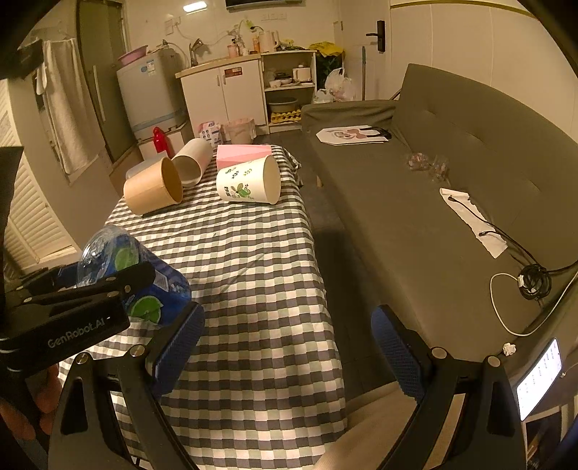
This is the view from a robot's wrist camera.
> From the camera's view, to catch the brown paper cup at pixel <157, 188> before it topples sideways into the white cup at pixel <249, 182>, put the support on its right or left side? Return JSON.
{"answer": "right"}
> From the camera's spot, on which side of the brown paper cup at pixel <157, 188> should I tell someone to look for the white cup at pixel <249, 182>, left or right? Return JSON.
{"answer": "right"}
